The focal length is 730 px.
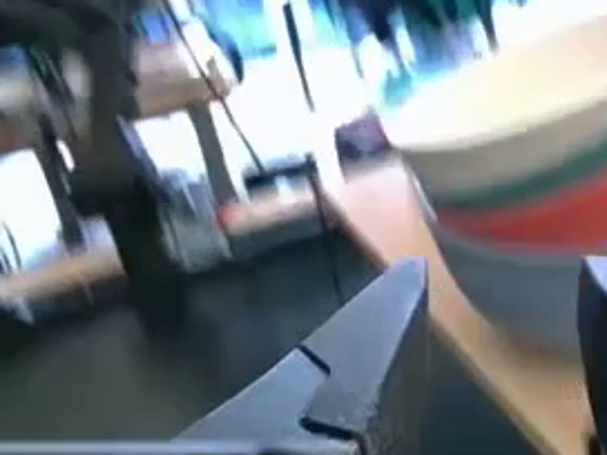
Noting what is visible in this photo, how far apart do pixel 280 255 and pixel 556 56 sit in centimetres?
46.5

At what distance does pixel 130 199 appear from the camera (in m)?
0.781

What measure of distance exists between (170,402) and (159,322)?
13.0 cm

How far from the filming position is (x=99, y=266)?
854 millimetres

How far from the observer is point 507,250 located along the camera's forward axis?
0.280 m

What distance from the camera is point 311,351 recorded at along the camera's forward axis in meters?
0.077

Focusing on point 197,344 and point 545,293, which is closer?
point 545,293

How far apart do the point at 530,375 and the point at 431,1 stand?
3.190 meters

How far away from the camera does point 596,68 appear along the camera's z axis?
331mm

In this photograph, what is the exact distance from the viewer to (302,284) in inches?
27.67

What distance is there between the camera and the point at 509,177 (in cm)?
26.1

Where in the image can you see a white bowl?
(547, 85)

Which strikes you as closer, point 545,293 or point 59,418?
point 545,293

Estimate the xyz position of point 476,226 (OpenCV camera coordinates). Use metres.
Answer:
(0.069, 0.000, 0.284)

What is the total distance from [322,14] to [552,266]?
3.219m

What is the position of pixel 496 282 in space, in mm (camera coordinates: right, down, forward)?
(80, 23, 294)

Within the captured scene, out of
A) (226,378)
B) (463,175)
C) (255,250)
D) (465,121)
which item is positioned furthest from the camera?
(255,250)

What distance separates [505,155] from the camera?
258 mm
